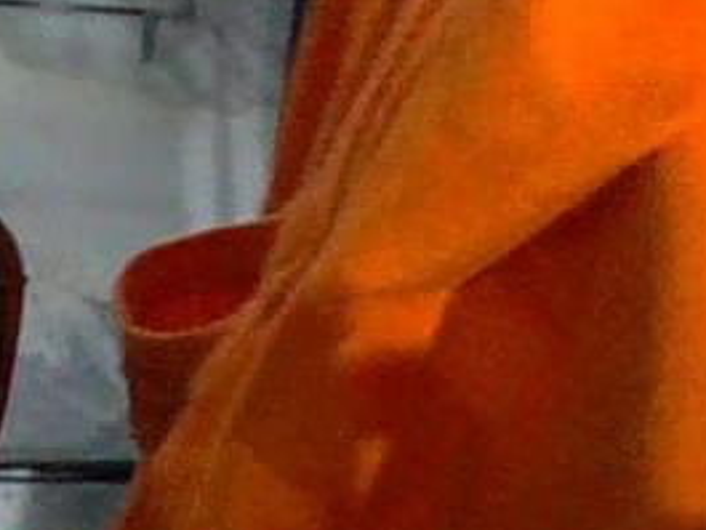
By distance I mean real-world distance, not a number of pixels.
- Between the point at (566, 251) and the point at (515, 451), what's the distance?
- 0.6 inches.
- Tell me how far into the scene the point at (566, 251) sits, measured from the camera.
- 3.4 inches.
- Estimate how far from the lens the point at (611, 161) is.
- 3.3 inches.
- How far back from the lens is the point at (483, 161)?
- 3.3 inches.
